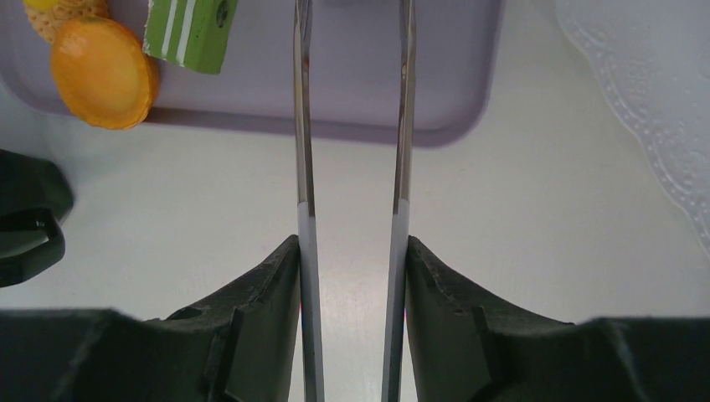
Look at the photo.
Input: How far to the left or right of where the gripper is pointing is the lilac tray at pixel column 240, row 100? Use metres.
Output: 0.072 to the left
Input: How far does the TCP still need to travel forward to reach the level of the lilac tray? Use metres. Just the number.
Output: 0.112
